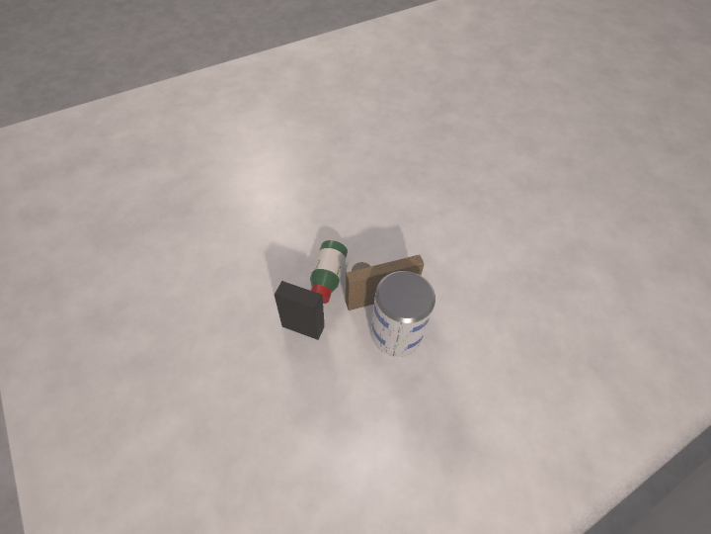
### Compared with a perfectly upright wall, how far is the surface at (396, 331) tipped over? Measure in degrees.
0 deg

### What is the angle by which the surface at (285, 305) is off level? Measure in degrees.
90 deg

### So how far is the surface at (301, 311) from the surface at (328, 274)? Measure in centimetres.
8.8cm

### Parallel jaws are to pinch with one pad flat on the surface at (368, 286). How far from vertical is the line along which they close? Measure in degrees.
90 deg

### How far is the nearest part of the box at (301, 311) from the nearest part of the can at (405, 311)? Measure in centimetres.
6.6cm

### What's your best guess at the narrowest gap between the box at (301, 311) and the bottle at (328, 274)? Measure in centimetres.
2.8cm

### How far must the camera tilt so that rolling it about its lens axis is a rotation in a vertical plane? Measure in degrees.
56 deg

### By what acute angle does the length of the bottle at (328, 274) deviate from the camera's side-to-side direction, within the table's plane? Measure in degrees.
77 deg

